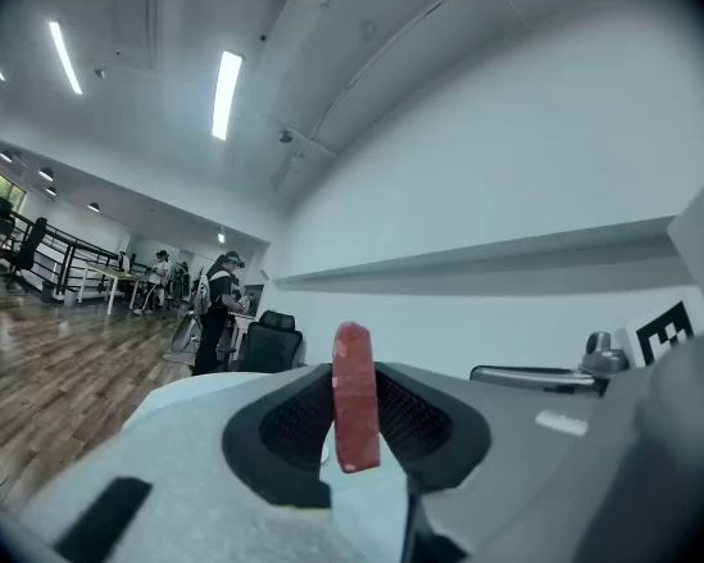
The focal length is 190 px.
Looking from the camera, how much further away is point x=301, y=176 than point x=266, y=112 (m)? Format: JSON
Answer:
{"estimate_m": 1.03}
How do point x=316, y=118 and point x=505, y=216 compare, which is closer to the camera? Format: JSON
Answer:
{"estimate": "point x=505, y=216"}
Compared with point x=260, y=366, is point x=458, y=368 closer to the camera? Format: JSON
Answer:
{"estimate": true}
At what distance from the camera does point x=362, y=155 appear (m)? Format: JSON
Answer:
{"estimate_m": 1.69}
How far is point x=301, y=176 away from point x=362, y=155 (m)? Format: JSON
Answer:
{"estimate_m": 1.43}
